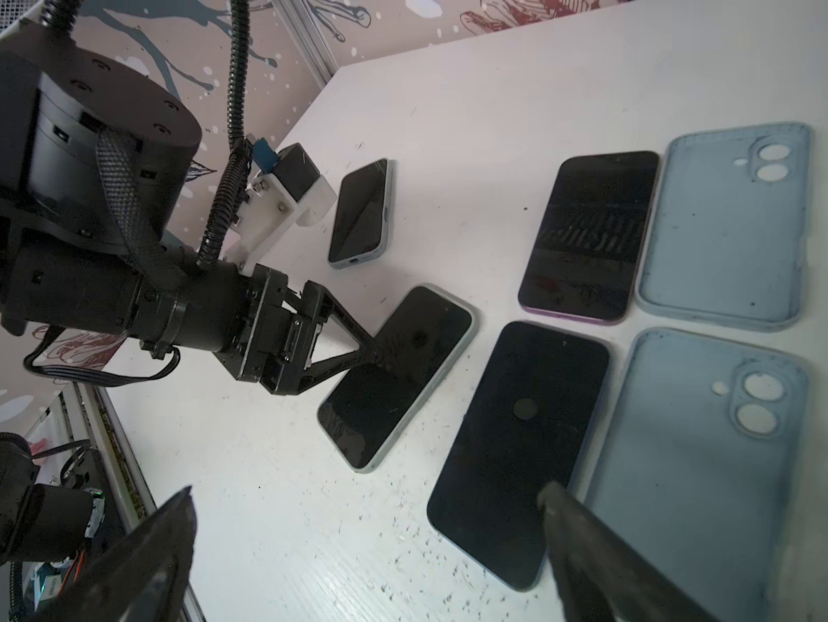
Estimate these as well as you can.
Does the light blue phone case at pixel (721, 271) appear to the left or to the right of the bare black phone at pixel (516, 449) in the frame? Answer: right
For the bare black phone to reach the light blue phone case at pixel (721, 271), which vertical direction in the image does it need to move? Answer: up
